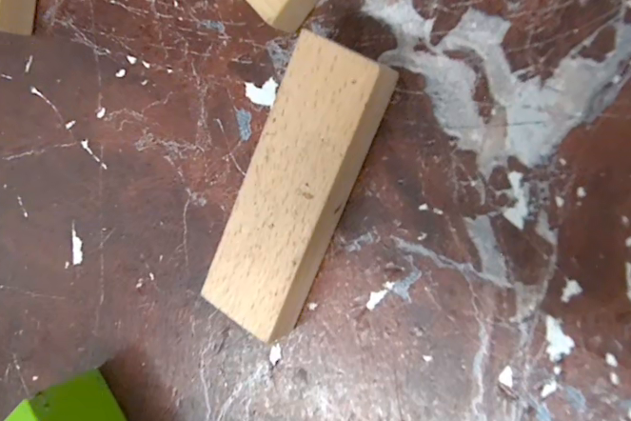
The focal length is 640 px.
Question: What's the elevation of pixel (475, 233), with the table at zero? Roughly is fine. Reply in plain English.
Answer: It's 0 cm up.

